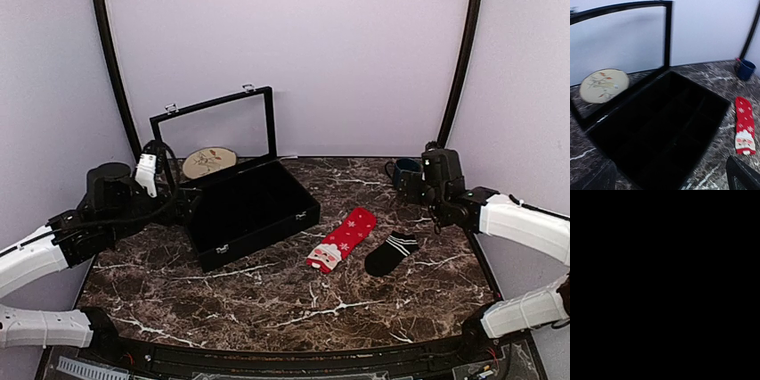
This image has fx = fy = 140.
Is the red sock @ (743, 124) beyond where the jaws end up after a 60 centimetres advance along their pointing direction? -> no
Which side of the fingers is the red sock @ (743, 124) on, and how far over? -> Laterally, the red sock @ (743, 124) lies away from the gripper tips by 26.1 centimetres to the right.
